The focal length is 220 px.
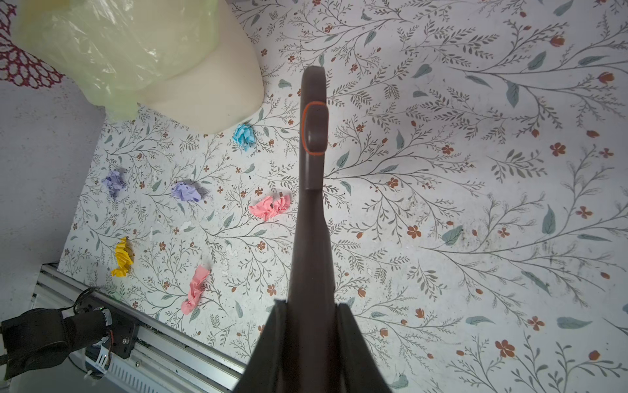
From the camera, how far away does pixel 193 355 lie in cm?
40.7

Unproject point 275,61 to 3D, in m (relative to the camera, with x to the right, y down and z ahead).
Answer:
(-0.078, -0.262, 0.472)

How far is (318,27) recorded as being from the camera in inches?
17.79

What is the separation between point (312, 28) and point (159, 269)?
0.576 meters

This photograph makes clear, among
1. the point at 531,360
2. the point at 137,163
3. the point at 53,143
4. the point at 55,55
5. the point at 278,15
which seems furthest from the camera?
the point at 53,143

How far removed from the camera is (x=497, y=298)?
0.281 metres

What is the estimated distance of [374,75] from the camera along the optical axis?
393 mm

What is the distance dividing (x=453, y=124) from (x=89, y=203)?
2.833ft

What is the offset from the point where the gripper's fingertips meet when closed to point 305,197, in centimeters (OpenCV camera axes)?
(-0.3, -4.7, 3.2)

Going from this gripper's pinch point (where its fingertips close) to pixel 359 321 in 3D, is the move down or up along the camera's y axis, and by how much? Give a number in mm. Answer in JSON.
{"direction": "down", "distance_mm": 131}

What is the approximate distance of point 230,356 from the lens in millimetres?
384

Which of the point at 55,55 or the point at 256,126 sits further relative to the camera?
the point at 256,126

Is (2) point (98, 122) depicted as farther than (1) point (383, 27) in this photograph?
Yes

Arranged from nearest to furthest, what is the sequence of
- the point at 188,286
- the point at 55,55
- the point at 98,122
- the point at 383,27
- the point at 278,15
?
the point at 55,55 → the point at 383,27 → the point at 188,286 → the point at 278,15 → the point at 98,122

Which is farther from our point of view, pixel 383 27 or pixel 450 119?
pixel 383 27

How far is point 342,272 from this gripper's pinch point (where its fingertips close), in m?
0.268

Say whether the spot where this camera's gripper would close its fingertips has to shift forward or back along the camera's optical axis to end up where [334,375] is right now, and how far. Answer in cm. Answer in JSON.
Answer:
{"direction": "back", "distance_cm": 2.5}

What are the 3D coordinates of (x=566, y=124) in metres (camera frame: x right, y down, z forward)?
(0.340, -0.084, 0.291)

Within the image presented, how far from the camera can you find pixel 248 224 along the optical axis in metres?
0.420

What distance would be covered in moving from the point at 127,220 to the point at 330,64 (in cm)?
57.8

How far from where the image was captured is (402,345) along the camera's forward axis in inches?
12.01

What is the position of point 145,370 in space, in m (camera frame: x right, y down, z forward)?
(-0.330, 0.331, 0.433)

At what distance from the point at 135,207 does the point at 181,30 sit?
43.8 centimetres

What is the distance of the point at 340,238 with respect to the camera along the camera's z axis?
35.9 centimetres

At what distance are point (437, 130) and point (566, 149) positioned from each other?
154 millimetres

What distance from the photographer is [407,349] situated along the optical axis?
302mm

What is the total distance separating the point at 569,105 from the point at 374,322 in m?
0.385
